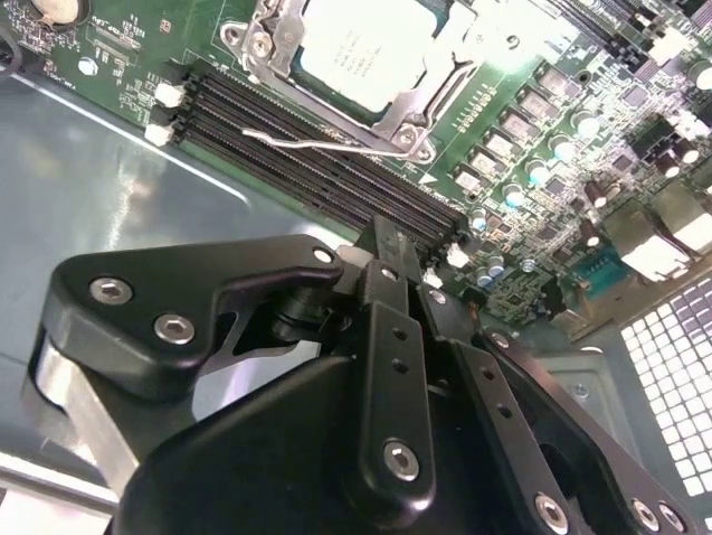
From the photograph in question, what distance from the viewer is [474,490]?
74 millimetres

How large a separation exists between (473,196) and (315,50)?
0.319 ft

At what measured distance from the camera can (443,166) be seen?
20.5 cm

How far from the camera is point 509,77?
0.176 m

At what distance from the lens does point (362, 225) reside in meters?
0.231

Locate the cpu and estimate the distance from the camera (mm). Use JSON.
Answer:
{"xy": [359, 49], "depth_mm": 169}

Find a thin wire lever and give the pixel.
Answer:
(317, 144)

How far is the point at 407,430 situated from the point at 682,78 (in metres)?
0.181

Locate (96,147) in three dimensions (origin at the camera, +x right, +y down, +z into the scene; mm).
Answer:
(-120, -56, 203)

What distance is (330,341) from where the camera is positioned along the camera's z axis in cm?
11.5

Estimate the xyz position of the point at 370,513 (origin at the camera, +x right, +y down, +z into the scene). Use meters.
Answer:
(0.002, 0.034, 0.061)

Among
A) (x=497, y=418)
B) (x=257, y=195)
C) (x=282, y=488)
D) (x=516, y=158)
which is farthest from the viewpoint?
(x=257, y=195)

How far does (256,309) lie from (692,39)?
0.181 m

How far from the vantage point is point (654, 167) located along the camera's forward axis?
192 millimetres

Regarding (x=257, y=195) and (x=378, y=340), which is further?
(x=257, y=195)

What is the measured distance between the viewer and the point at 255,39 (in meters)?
0.172

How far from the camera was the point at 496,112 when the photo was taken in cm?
18.5

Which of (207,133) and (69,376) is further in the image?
(207,133)

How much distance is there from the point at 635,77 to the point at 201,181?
19.1 centimetres
